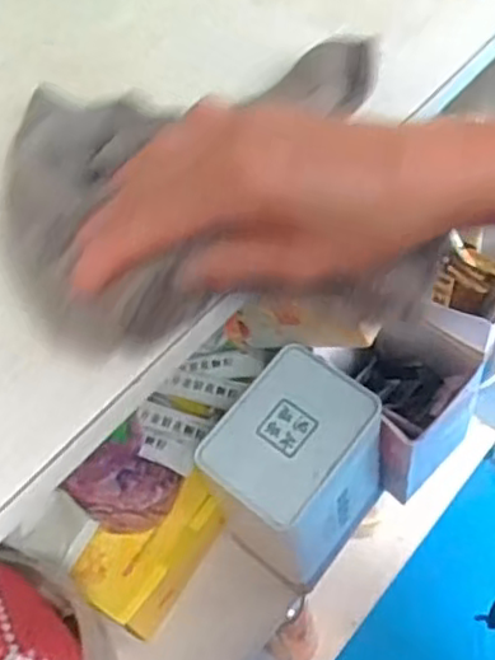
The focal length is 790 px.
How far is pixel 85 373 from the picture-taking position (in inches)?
12.76

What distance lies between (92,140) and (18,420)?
123mm

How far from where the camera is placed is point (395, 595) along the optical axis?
1.255m

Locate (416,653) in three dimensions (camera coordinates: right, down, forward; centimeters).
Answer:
(25.6, 47.6, 124.3)

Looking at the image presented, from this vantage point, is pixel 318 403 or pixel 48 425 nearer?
pixel 48 425

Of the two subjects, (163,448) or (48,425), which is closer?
(48,425)

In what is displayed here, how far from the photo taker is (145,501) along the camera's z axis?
2.296 feet

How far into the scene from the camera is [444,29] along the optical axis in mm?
405

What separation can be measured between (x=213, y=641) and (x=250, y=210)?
0.579m

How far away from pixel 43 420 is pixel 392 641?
106.2 cm

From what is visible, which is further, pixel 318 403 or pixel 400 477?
pixel 400 477

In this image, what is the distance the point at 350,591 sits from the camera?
118.6 centimetres

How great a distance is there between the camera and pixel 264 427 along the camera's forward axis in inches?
24.65

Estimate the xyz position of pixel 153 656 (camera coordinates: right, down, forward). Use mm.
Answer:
(-81, 285, 755)

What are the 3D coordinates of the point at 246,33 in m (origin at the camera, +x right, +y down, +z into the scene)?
(-0.001, -0.164, 0.421)

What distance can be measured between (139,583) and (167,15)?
0.474 metres

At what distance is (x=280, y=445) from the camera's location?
61.6 centimetres

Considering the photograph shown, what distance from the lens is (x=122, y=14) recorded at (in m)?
0.439

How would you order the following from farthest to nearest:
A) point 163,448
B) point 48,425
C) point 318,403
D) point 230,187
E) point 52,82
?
point 163,448 > point 318,403 > point 52,82 > point 48,425 > point 230,187

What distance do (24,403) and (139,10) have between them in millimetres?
241

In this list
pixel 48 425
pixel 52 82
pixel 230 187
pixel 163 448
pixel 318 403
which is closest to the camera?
pixel 230 187

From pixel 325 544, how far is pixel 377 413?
154mm

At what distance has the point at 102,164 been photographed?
33.1 cm
